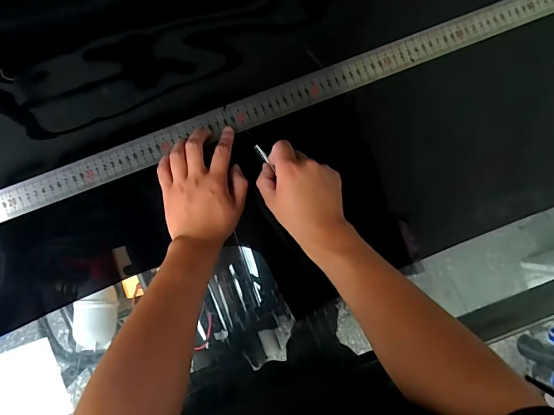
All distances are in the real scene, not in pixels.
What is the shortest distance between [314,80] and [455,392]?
36.5 centimetres

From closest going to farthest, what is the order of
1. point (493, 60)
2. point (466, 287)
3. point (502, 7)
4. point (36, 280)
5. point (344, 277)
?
1. point (344, 277)
2. point (502, 7)
3. point (36, 280)
4. point (493, 60)
5. point (466, 287)

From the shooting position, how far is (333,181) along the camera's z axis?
1.415ft

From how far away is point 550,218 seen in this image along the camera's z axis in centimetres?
149.0

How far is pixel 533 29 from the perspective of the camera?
93.5cm

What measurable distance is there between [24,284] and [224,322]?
0.538 m

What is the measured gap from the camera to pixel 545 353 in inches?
52.51

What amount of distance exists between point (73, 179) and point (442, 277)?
1.300 meters

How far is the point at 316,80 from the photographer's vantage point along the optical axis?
1.635ft

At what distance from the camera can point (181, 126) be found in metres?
0.468

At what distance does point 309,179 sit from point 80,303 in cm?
77.4

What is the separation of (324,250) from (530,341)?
1331 mm

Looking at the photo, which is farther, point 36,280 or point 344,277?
point 36,280

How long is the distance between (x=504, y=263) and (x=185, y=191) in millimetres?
1300

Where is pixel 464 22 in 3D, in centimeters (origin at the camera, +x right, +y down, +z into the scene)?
(23.4, -23.6, 52.8)

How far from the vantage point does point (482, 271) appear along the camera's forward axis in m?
1.411

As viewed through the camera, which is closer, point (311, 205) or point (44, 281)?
point (311, 205)

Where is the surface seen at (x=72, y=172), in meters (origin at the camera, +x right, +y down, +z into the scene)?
(-0.251, -0.043, 0.443)

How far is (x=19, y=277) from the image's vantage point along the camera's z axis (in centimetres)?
90.6

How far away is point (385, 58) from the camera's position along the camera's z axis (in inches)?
20.24

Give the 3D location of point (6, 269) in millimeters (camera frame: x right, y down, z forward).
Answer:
(-671, 154, 876)

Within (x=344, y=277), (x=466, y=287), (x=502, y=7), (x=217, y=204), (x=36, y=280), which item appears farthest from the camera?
(x=466, y=287)
